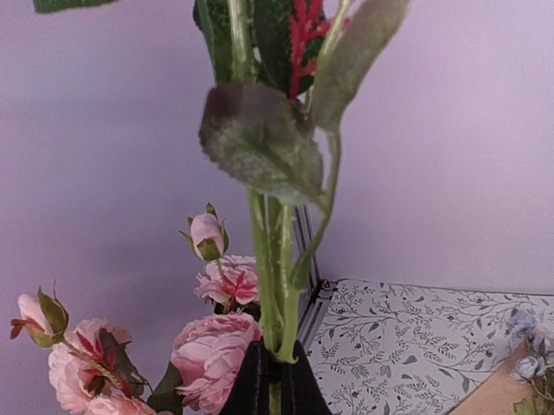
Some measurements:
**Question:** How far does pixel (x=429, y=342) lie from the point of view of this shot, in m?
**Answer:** 0.514m.

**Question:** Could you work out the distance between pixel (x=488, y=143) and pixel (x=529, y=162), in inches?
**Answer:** 3.8in.

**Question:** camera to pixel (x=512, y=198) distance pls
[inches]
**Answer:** 17.7in.

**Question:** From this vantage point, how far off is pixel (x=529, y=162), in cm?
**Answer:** 40.2cm.

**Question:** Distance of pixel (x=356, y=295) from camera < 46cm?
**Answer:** No.

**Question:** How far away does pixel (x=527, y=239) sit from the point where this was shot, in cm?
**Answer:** 46.6cm.

